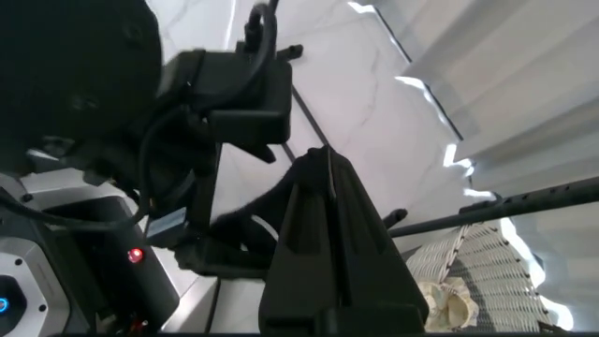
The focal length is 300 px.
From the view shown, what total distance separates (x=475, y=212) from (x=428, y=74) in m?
0.821

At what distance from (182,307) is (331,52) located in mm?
1043

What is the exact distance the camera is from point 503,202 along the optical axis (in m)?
0.543

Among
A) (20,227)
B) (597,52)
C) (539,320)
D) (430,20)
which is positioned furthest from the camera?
(430,20)

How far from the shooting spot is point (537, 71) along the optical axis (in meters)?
0.920

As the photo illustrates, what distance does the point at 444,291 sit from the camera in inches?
18.45

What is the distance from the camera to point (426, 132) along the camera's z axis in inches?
48.92

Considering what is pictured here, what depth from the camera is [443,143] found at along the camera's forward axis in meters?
1.251

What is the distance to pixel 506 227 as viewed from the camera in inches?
46.43

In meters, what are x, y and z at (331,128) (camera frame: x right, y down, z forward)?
(0.127, -0.145, 1.121)

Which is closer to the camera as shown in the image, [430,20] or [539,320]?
[539,320]

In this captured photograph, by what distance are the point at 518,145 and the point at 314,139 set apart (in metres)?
0.697

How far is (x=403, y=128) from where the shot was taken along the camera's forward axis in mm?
1218

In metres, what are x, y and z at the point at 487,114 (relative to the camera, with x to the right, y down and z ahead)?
(0.704, -0.198, 1.113)

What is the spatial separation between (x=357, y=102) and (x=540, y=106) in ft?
1.933

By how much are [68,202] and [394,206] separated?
0.955 meters

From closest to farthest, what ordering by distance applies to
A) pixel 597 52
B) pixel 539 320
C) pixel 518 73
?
pixel 539 320 < pixel 597 52 < pixel 518 73

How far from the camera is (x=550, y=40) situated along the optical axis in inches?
33.80

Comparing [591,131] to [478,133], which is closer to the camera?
[591,131]

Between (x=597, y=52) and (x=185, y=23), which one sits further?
(x=185, y=23)

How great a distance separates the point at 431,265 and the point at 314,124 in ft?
2.120

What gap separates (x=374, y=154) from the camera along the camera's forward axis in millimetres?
1142

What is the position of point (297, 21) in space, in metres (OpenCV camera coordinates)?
(-0.001, -0.591, 1.220)
